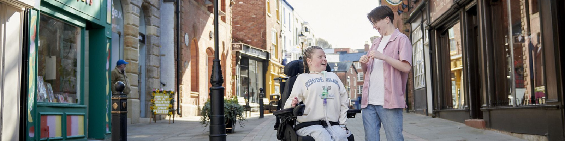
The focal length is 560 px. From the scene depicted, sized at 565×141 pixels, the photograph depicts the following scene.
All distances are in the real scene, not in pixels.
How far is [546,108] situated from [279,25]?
116 feet

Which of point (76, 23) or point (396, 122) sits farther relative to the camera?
point (76, 23)

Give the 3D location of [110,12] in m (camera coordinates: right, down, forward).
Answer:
(-3.18, -1.07, 10.38)

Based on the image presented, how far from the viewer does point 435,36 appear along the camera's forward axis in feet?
46.5

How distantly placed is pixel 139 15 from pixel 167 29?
3147mm

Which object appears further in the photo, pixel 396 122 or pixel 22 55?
pixel 22 55

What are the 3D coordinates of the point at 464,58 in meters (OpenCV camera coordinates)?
(3.73, -0.24, 11.50)

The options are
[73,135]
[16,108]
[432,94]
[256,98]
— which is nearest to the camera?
[16,108]

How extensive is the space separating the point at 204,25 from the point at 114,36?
8976mm

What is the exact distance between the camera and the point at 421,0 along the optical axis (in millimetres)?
16141

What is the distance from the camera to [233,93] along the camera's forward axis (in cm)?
3100

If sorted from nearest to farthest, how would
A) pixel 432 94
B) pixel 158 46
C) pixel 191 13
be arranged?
pixel 432 94
pixel 158 46
pixel 191 13

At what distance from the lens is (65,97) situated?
9.00 meters

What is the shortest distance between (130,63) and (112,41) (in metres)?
0.97

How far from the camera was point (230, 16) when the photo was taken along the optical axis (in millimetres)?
27344

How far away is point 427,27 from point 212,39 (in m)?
11.6

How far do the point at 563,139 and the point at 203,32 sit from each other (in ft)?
56.3

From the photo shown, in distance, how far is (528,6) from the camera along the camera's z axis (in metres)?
8.13

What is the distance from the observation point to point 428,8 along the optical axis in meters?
14.6

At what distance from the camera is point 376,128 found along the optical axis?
4.42m

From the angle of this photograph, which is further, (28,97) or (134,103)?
(134,103)

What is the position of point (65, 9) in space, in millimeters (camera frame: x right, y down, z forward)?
(-3285, -924, 8531)

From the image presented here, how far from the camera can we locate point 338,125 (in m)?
4.70
